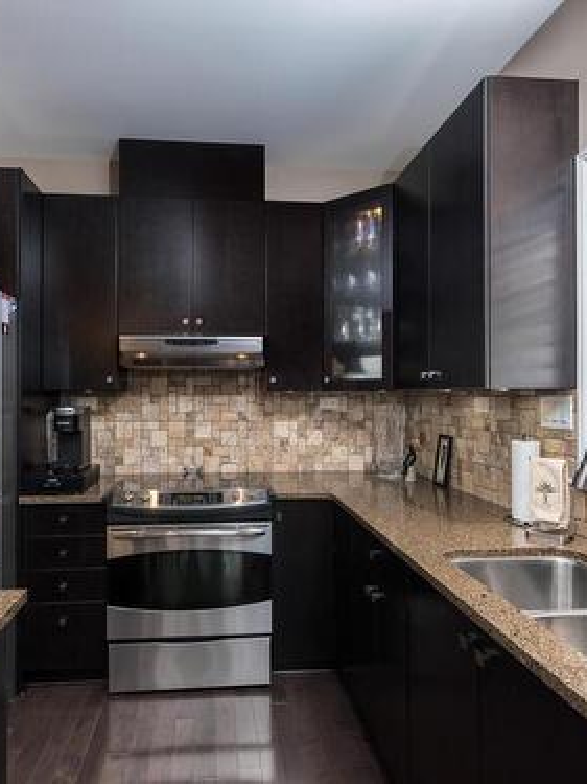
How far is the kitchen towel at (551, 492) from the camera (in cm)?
194.8
